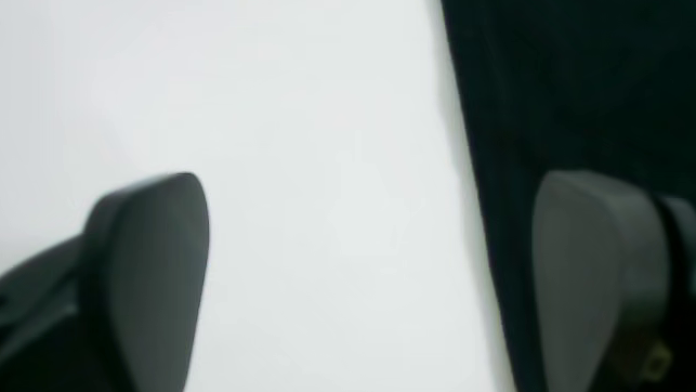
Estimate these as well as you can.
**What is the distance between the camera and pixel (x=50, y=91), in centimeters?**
Estimated at 29.0 cm.

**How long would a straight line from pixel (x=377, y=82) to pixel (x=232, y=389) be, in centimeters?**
That's roughly 14.2 cm.

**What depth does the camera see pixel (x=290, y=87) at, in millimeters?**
258 mm or so.

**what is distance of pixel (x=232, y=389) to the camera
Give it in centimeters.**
It's about 24.6 cm away.

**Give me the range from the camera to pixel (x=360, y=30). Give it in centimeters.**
Its depth is about 25.3 cm.

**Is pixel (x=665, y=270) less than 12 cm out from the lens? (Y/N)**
Y

